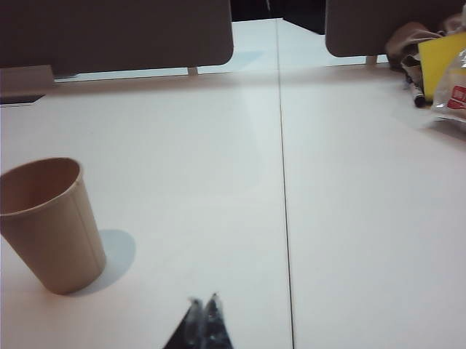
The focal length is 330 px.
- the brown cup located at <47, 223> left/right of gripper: Left
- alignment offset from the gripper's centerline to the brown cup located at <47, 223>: Left 12.5 centimetres, down 6.9 centimetres
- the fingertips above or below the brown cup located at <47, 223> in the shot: Below
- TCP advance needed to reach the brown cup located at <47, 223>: 11.4 centimetres
